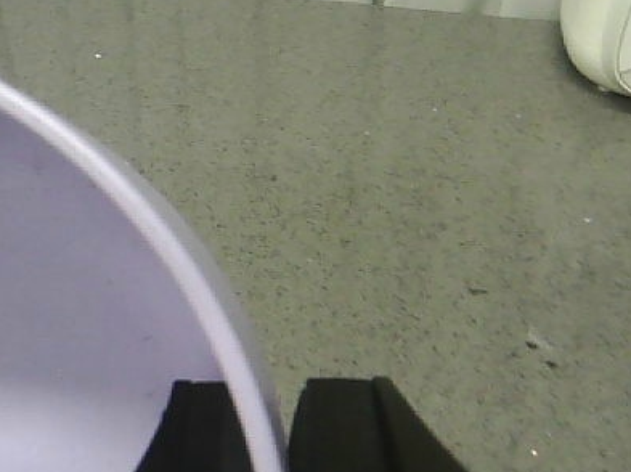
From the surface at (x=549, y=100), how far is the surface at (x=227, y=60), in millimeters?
around 308 millimeters

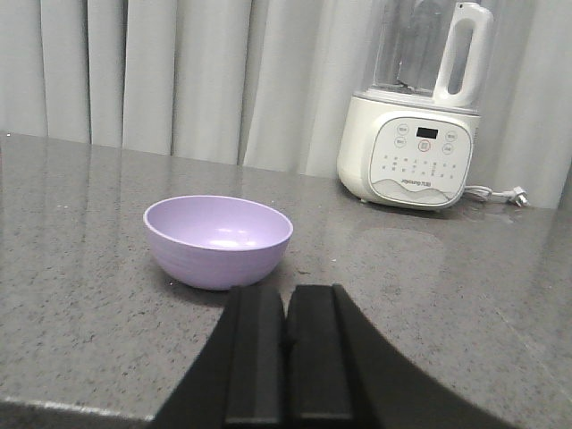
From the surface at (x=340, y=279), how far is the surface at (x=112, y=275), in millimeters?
around 219 millimeters

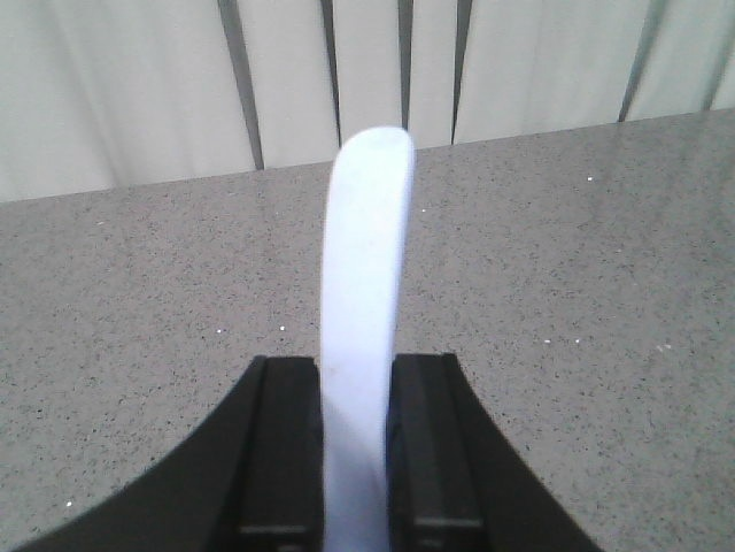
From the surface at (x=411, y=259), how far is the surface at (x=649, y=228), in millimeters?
around 246 millimeters

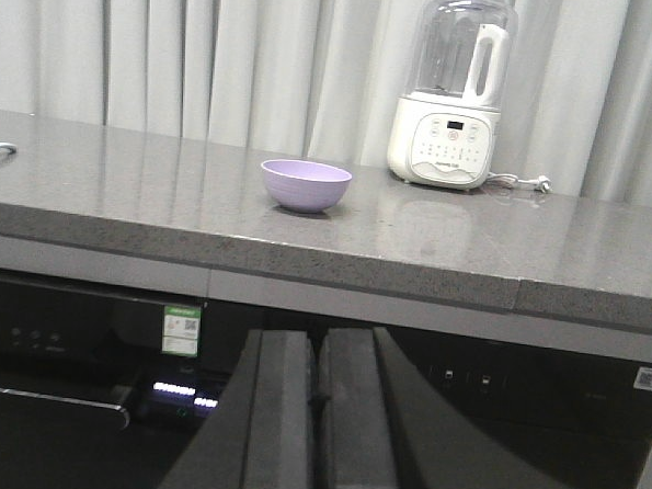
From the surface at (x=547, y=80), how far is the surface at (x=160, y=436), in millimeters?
around 1062 millimeters

